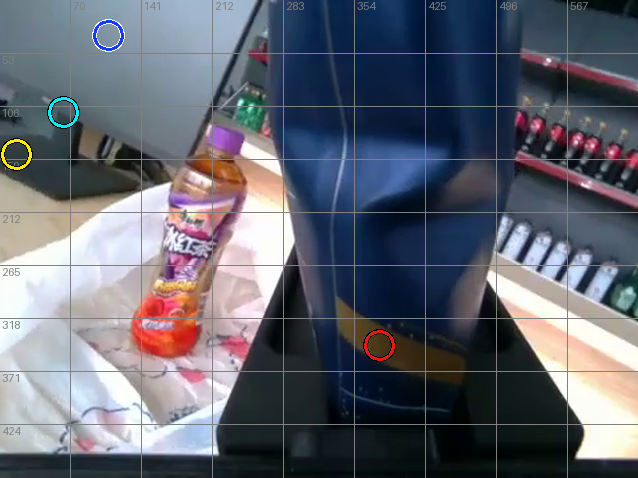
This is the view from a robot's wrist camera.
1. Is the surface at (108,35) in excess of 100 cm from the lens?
No.
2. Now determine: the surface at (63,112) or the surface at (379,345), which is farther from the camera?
The surface at (63,112).
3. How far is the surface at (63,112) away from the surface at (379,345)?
About 81.6 cm.
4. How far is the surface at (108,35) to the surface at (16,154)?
About 25.4 cm.
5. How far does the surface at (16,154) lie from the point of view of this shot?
About 74.6 cm.
